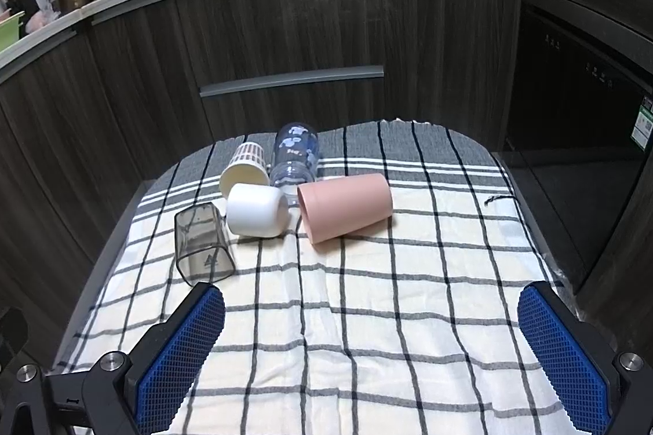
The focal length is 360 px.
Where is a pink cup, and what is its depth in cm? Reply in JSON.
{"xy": [335, 207], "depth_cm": 41.0}
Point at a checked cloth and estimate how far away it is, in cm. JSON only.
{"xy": [370, 390], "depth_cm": 28.9}
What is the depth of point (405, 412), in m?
0.269
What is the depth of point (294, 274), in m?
0.400
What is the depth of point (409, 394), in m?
0.283
